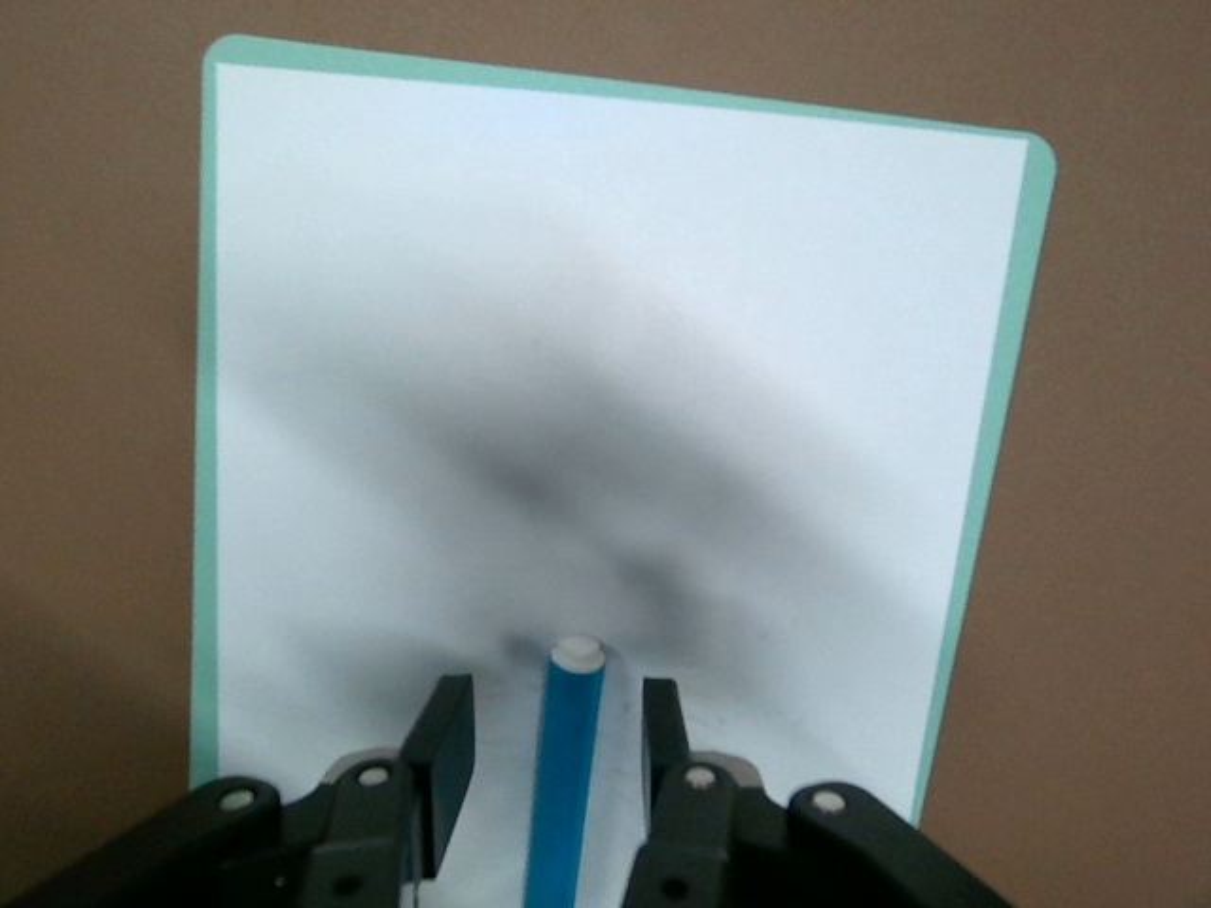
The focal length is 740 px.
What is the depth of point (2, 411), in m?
0.205
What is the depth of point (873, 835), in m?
0.102
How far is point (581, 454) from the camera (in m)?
0.203
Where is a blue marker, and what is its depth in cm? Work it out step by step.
Position in the image: (578, 661)
Edges: (537, 769), (588, 775)
Apparent size = √((588 − 537)² + (775 − 769)²) = 51 px
Real size ≈ 1.5 cm
Depth = focal length × real size ÷ apparent size = 740 × 1.5 ÷ 51 = 21.8 cm
